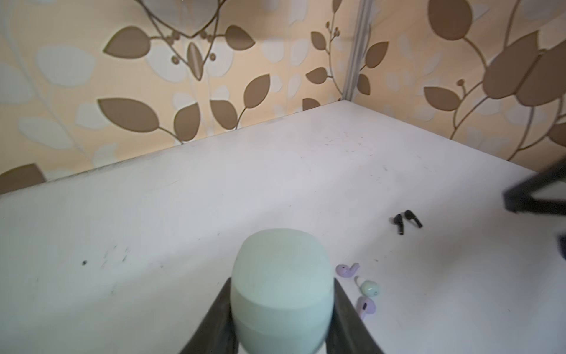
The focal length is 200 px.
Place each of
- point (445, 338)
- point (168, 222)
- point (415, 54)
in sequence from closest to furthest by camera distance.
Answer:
point (445, 338) < point (168, 222) < point (415, 54)

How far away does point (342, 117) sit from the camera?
2.206 feet

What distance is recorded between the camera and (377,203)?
0.37 metres

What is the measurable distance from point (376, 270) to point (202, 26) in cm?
57.5

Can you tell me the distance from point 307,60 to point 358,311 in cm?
67.4

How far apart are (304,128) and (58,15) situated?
535mm

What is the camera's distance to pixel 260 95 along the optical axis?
0.62 m

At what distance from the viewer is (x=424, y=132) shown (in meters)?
0.60

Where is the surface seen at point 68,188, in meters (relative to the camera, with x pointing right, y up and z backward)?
(-0.419, -0.022, -0.385)

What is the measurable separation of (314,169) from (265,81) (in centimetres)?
33.2

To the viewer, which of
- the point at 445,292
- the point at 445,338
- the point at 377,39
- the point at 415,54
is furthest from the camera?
the point at 377,39

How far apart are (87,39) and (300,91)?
55.0 cm

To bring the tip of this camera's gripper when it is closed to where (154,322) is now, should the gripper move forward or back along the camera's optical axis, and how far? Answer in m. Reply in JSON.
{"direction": "forward", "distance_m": 0.127}

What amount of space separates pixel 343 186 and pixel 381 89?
0.54 m

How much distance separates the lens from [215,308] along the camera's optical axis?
7.4 centimetres

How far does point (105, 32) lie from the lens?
1.224ft

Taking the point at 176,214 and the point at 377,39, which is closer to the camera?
the point at 176,214

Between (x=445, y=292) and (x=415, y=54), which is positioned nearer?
(x=445, y=292)

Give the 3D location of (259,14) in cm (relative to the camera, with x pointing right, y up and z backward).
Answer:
(-6.1, 39.6, -51.3)

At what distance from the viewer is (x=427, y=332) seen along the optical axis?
0.22 metres

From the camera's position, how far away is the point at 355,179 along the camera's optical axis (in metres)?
0.42

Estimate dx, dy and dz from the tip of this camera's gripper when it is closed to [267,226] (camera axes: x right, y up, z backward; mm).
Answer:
(-24, -25, -231)

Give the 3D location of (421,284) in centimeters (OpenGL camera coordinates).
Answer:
(18.2, -13.2, -25.8)

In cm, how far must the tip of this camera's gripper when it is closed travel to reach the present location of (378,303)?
20.9

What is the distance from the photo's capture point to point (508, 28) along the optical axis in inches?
18.44

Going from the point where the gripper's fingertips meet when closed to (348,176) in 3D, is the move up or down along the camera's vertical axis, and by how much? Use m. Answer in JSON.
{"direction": "up", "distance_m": 0.052}
